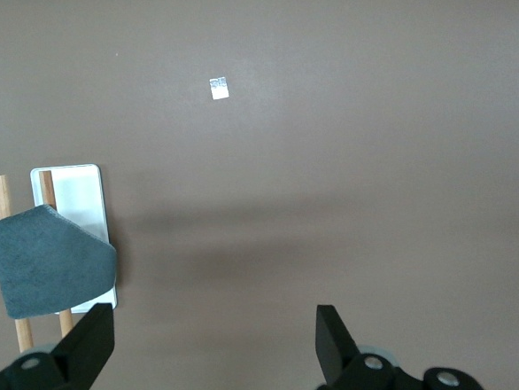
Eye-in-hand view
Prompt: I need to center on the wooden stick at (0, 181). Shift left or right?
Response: left

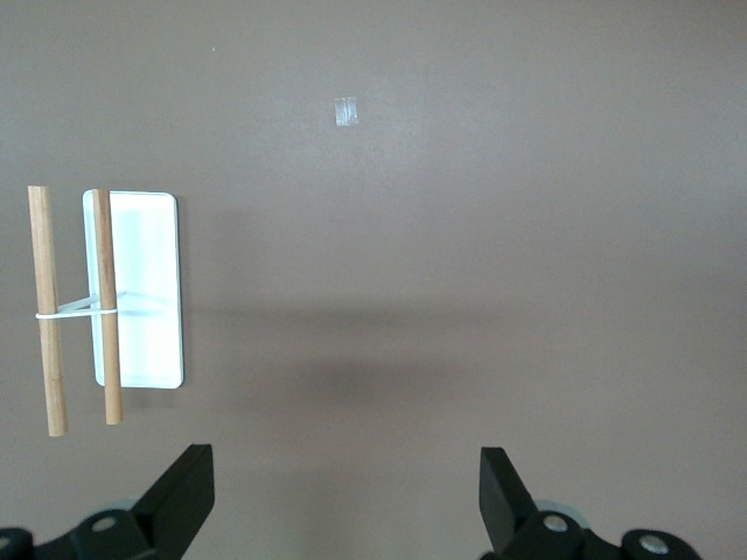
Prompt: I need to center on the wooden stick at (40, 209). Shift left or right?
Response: left

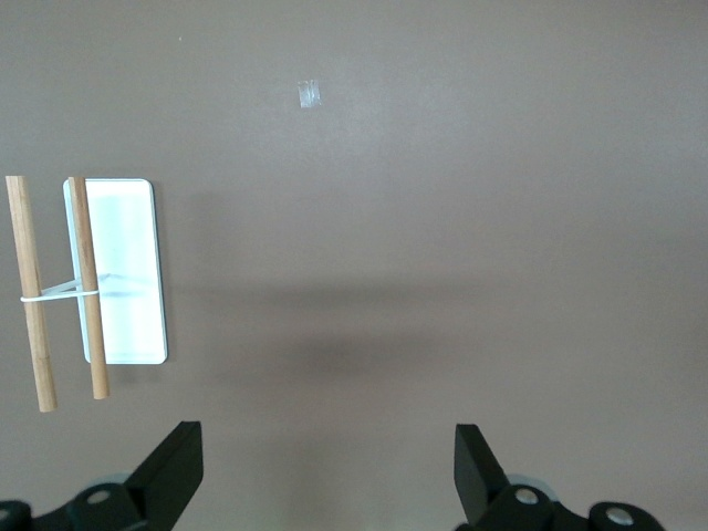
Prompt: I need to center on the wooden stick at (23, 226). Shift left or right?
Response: left

